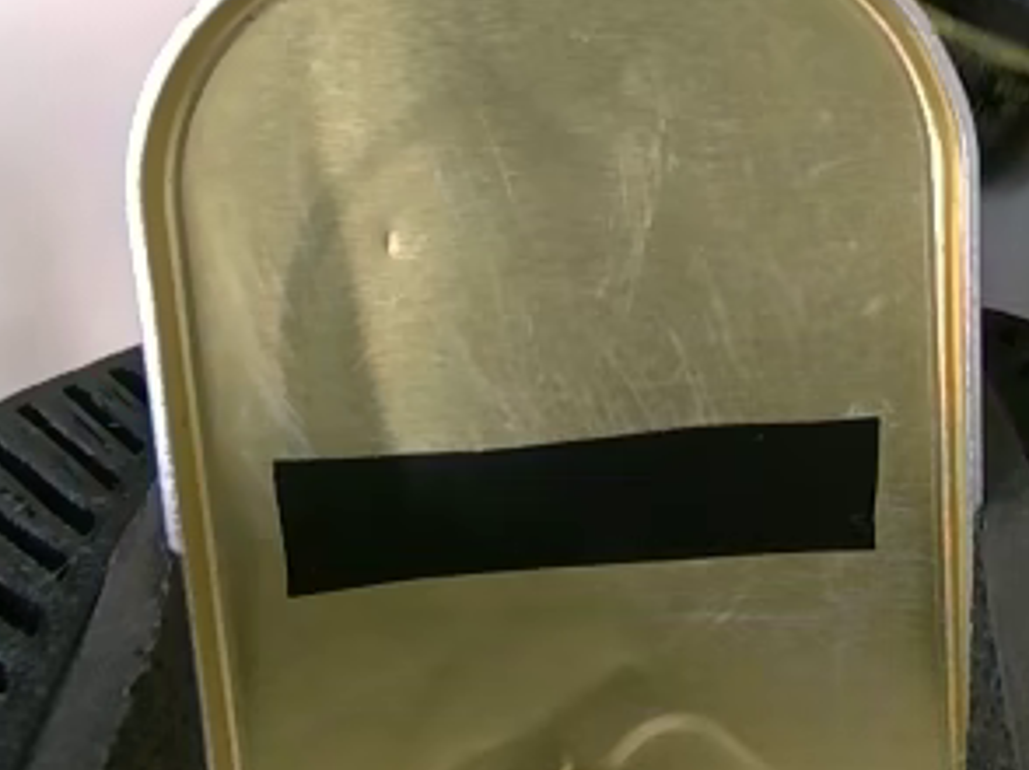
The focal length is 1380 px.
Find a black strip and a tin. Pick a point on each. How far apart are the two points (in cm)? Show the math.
Black strip: pixel (764, 488), depth ≈ 9.5 cm
Tin: pixel (554, 225), depth ≈ 9.2 cm
Gap across the image ≈ 2.3 cm
Depth gap = 9.5 − 9.2 = 0.3 cm
Straight-line distance = √(gap across the image² + depth gap²) = √(2.3² + 0.3²) = 2.3 cm
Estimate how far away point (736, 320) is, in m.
0.09
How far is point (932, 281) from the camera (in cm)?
9.4
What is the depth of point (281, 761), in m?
0.09
